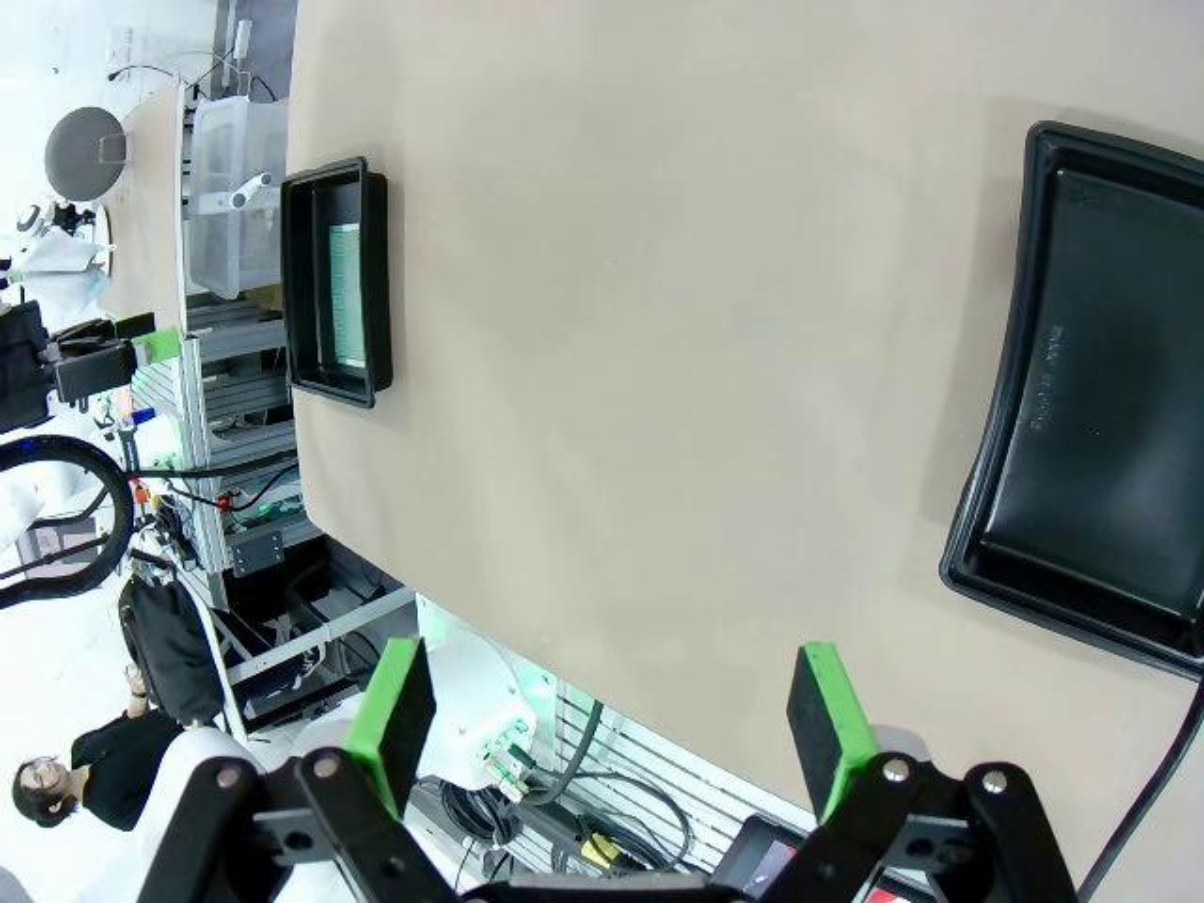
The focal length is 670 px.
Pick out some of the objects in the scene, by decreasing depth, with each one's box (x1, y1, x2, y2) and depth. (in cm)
- black backpack: [119, 574, 224, 724]; 144.0 cm
- clear plastic bin: [188, 98, 288, 299]; 140.8 cm
- round gray stool: [45, 107, 128, 201]; 119.2 cm
- black plastic tray: [280, 158, 393, 408]; 54.3 cm
- black plastic tray: [941, 122, 1204, 679]; 23.4 cm

